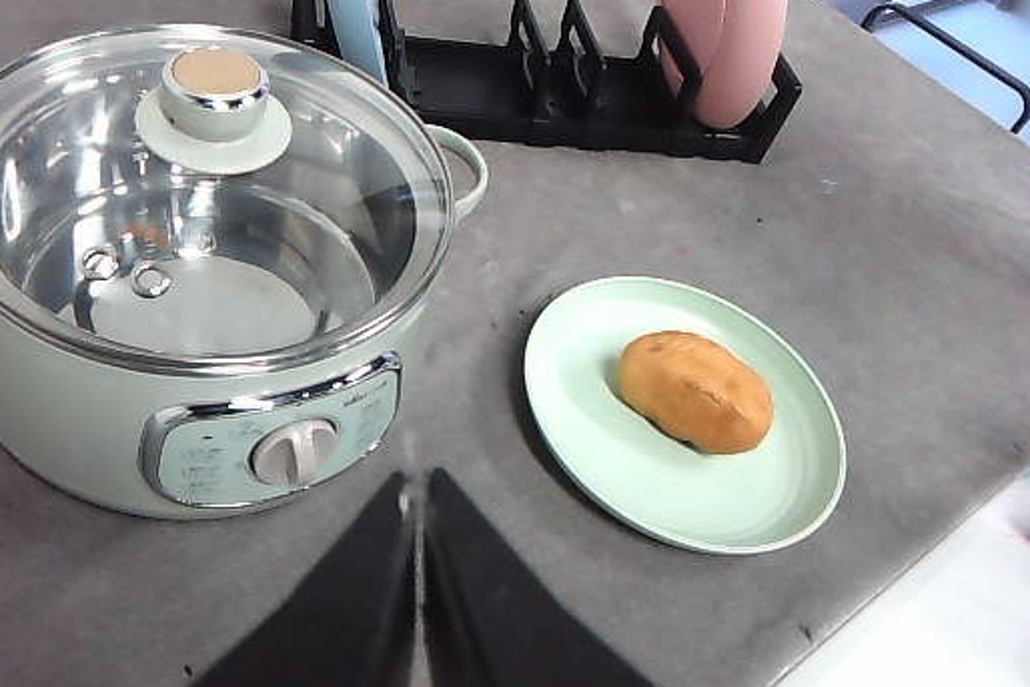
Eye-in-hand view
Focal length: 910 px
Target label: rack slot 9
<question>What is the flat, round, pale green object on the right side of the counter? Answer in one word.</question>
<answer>Plate</answer>
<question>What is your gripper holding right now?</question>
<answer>My gripper isn't holding anything.</answer>
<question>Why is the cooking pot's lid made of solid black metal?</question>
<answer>It isn't; the lid is clear and see-through.</answer>
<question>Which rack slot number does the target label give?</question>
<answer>The target label gives rack slot 9.</answer>
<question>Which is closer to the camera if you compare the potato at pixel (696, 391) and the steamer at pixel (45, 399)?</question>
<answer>the steamer</answer>
